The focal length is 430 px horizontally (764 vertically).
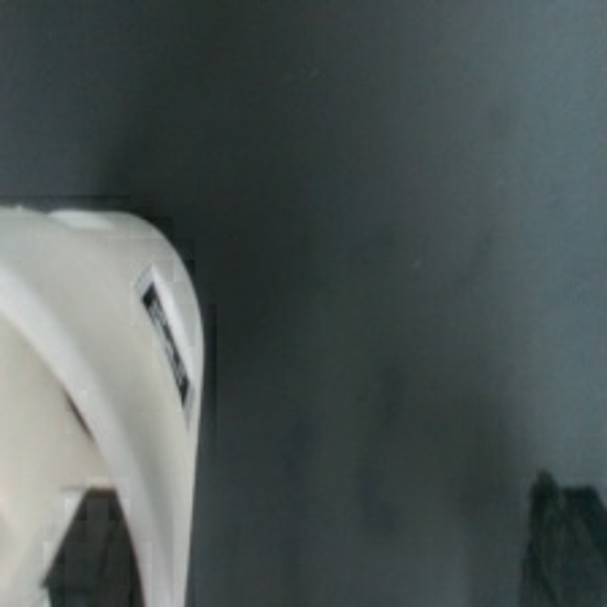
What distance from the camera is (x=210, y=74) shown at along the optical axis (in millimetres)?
158

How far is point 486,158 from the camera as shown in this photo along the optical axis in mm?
165

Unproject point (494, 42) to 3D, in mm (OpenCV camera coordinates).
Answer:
(70, -54, 160)

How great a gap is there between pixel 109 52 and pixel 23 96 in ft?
0.11

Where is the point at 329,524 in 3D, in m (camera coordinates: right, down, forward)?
(0.009, 0.054, 0.181)

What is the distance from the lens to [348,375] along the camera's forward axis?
0.17 m

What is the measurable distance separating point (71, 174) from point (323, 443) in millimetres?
113

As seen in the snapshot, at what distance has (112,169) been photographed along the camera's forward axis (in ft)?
0.53

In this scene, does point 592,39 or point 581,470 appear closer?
point 592,39

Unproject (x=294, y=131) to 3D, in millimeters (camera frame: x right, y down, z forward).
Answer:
(-5, -35, 161)

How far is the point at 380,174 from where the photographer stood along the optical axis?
164 millimetres

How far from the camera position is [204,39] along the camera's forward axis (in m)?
0.16

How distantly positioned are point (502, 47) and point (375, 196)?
5.6 centimetres

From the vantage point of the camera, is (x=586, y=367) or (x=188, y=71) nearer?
(x=188, y=71)

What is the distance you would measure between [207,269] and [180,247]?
0.01 m

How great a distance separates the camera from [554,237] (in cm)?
17.0

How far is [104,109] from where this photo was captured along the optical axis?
0.517 ft

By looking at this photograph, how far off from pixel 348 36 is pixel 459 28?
0.04m

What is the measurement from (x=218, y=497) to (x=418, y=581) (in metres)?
0.09

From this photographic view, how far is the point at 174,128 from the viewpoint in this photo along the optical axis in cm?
16.0
